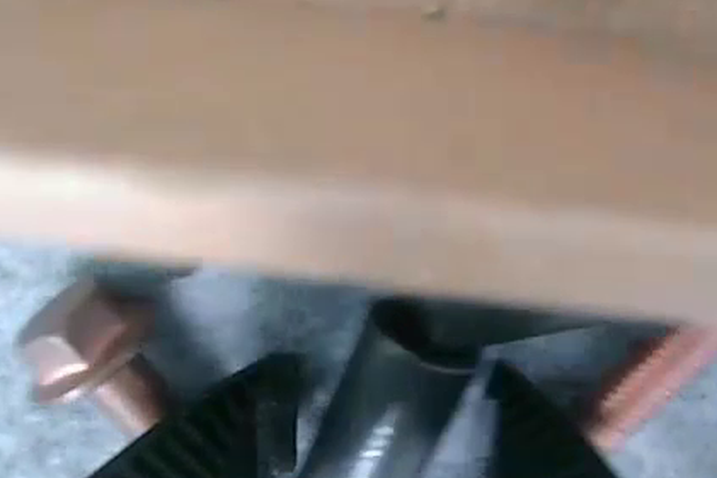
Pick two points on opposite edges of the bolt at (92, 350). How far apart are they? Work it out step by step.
True size: about 1.9 cm
Edges: (26, 326), (155, 373)
Size in pixels = sqrt((155 - 26)^2 + (373 - 326)^2) = 137 px
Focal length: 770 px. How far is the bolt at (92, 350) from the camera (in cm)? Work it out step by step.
Depth = focal length * true size / size in pixels = 770 * 1.9 / 137 = 10.7 cm
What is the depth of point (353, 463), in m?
0.104
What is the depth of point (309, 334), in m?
0.112
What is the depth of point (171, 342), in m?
0.113
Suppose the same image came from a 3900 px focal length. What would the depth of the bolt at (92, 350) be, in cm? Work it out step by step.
Depth = focal length * true size / size in pixels = 3900 * 1.9 / 137 = 54.1 cm
